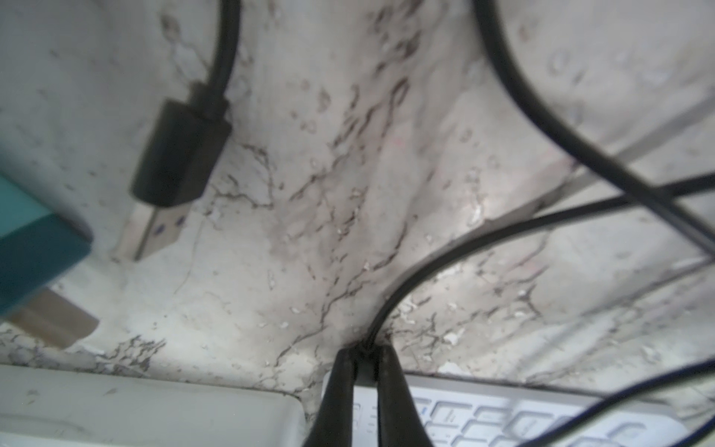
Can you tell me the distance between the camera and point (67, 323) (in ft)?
0.235

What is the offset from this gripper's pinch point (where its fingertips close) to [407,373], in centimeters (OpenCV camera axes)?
(1.9, 0.7, 0.7)

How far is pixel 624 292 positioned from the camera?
73 mm

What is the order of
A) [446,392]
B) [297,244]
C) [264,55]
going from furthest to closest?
[446,392] > [297,244] > [264,55]

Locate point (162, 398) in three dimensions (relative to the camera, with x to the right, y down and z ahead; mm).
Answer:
(-90, 76, 115)

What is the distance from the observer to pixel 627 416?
0.318ft

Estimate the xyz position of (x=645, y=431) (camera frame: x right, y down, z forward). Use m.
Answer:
(0.118, 0.081, 0.103)

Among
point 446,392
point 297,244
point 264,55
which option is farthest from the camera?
point 446,392

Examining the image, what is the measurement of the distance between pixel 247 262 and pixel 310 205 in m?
0.029

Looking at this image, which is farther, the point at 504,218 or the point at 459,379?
the point at 459,379

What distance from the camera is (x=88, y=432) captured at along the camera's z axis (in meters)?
0.104

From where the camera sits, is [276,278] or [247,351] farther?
[247,351]

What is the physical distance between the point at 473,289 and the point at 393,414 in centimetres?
3.9

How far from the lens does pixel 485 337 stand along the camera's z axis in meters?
0.087

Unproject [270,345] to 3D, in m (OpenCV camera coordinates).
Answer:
(-0.035, 0.046, 0.099)

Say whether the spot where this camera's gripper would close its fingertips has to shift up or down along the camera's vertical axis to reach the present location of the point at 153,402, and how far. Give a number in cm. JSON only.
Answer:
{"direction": "down", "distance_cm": 2.6}

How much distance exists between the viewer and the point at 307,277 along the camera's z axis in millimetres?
78

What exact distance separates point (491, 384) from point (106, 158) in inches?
5.68

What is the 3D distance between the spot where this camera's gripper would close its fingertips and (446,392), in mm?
36

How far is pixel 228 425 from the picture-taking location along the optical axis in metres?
0.108

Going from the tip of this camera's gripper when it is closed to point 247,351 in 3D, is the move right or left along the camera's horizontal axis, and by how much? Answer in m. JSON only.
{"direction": "left", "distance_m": 0.047}

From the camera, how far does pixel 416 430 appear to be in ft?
0.199

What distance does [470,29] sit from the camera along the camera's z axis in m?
0.043

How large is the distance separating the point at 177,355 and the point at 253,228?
0.271 feet

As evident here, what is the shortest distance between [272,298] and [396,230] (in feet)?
0.158

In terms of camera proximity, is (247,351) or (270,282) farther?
(247,351)
